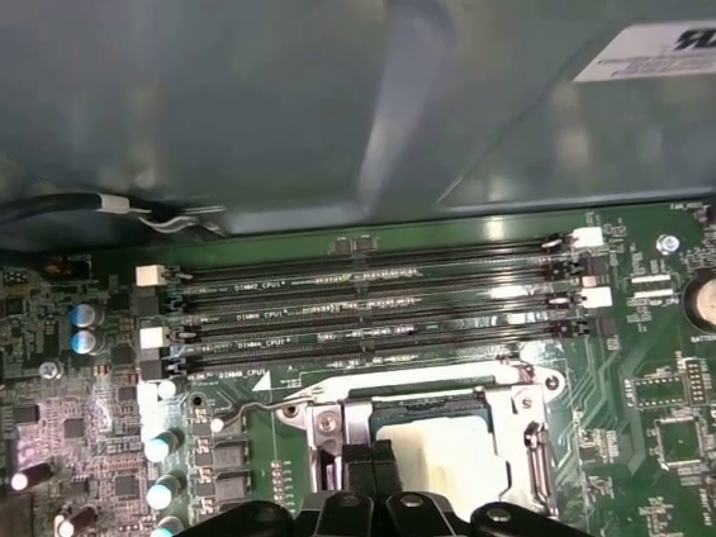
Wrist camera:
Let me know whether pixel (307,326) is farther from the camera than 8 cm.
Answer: yes
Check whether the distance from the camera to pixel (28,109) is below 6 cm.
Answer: no
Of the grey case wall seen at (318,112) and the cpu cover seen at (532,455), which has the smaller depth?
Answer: The closer one is the grey case wall.
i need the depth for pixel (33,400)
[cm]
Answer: Around 16.9 cm.
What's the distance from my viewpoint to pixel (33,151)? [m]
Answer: It's about 0.098 m away.
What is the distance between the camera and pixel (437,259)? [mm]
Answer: Roughly 184 mm.
